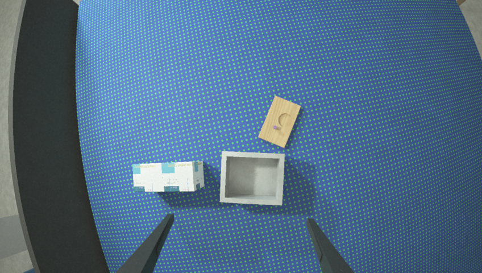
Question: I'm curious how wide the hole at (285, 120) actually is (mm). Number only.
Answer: 29

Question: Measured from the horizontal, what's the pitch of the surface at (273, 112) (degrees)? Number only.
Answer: 0

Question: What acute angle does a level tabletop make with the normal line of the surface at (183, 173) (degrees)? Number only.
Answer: 90

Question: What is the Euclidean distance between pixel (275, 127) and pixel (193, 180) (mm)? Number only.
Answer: 190

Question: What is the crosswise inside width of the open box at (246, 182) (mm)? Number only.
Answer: 75

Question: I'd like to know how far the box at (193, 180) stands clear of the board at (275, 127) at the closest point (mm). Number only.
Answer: 125

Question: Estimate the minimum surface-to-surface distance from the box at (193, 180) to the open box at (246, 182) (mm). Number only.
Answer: 44

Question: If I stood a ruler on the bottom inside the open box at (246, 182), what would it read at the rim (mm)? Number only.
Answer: 56

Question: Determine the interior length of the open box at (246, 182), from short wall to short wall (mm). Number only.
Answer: 95

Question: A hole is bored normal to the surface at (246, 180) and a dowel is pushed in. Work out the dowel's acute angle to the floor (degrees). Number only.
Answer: 90

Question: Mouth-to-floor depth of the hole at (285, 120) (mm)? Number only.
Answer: 4

